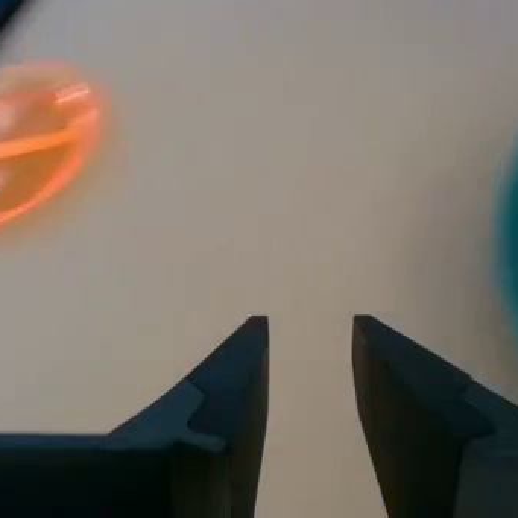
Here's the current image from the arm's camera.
Operator: In the approach direction, what's the distance between the fingertips and the orange plate at 8,151 in cm?
Robot: Ignoring sideways offset, the orange plate at 8,151 is ahead of the fingertips along the approach axis by 27.8 cm.
Operator: In this wrist-cam shot, is the orange plate at 8,151 on the left or the right side of the fingers?
Robot: Relative to the end effector, the orange plate at 8,151 falls on the left.
